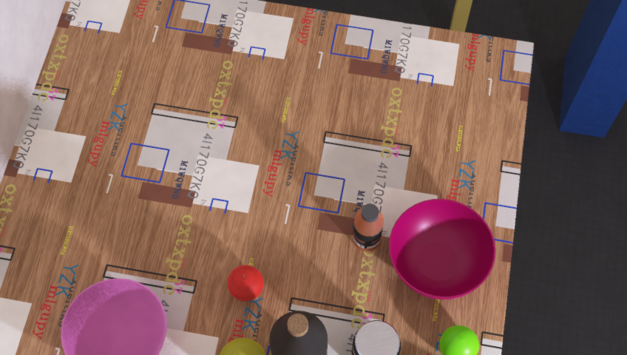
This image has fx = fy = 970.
Question: Give the depth of the bowl at [441, 248] relative to the camera. Tell me briefly.
Answer: Estimated at 5.8 feet.

Question: Give the depth of the ball at [459, 342] relative to the camera. Tell me briefly.
Answer: Estimated at 5.3 feet.

Question: Give the depth of the bottle at [299, 335] relative to the camera. Tell me briefly.
Answer: Estimated at 4.5 feet.

Question: Give the depth of the surface at [248, 73] relative to the camera. Tell me briefly.
Answer: Estimated at 6.3 feet.

Question: Give the depth of the surface at [443, 276] relative to the camera. Tell me briefly.
Answer: Estimated at 5.7 feet.

Question: Give the depth of the surface at [33, 296] relative to the camera. Tell me briefly.
Answer: Estimated at 5.7 feet.

